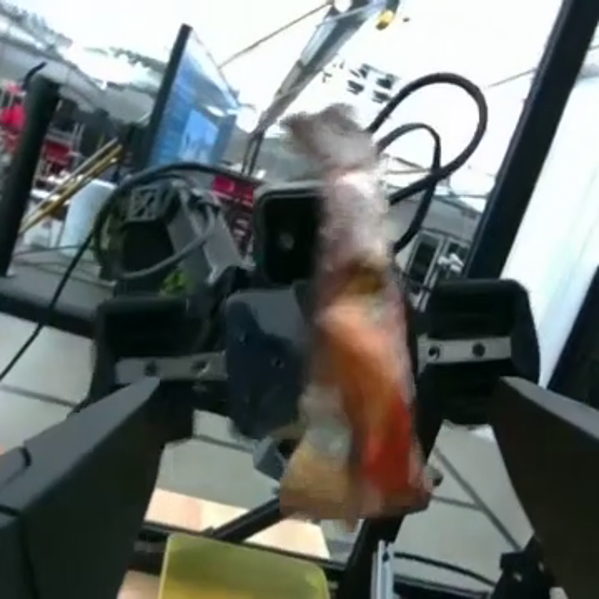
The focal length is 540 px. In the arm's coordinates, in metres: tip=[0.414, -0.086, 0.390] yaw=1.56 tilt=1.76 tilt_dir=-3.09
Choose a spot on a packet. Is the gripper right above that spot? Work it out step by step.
Packet: at (350, 333)
Going straight down, the gripper lands at: (334, 398)
Offset right in the picture ≈ 0.000 m
Offset up in the picture ≈ 0.005 m
Picture right, in the arm's axes = (cos(yaw), sin(yaw)) = (cos(1.56), sin(1.56)) = (0.011, 1.000)
Picture up, in the arm's axes = (-sin(yaw), cos(yaw)) = (-1.000, 0.011)
Move = offset right · picture right + offset up · picture up = 0.000 · (0.011, 1.000) + 0.005 · (-1.000, 0.011) = (-0.005, 0.000) m
Goal = tip + move = (0.414, -0.086) + (-0.005, 0.000) = (0.409, -0.086) m
Length of the move = √((-0.005)² + 0.000²) = 0.005 m
Lined up (within 0.02 m)? 0.005 < 0.02, so yes
